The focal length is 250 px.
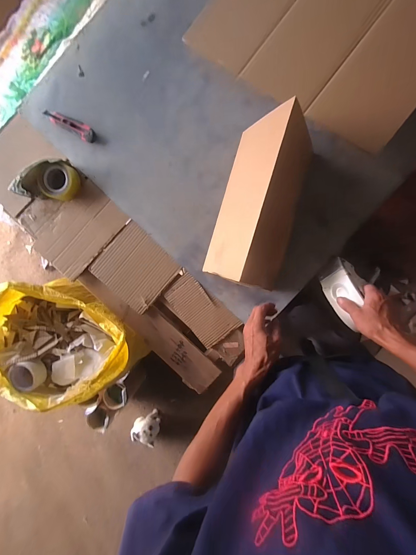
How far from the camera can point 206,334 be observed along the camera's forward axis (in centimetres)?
70.3

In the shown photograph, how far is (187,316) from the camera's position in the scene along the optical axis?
2.320ft

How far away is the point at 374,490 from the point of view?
210 mm

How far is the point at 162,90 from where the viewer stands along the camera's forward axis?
0.695m

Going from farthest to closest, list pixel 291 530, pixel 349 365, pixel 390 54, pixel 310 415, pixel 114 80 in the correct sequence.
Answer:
pixel 114 80 → pixel 390 54 → pixel 349 365 → pixel 310 415 → pixel 291 530

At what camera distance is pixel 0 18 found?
139.7 centimetres

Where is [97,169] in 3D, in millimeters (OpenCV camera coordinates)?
(-310, -302, 697)

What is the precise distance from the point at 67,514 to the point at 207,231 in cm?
210.8

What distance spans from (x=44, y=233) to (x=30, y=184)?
0.428ft

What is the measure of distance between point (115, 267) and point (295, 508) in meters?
0.641

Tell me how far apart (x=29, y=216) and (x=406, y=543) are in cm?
92.6

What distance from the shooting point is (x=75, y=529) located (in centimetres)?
159.6

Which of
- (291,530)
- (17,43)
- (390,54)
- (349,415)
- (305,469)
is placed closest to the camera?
(291,530)

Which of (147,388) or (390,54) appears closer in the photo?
(390,54)

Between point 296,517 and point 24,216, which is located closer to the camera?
point 296,517

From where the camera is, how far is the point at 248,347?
0.514 meters

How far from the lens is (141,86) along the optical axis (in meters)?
0.698

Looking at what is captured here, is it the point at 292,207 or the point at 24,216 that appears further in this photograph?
the point at 24,216

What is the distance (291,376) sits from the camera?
458mm

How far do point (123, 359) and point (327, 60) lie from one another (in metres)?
0.942

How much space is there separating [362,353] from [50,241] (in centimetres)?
86.8

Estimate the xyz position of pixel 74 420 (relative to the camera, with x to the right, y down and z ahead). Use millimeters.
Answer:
(-839, 894, 1561)

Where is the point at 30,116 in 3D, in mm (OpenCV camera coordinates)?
(-494, -448, 693)
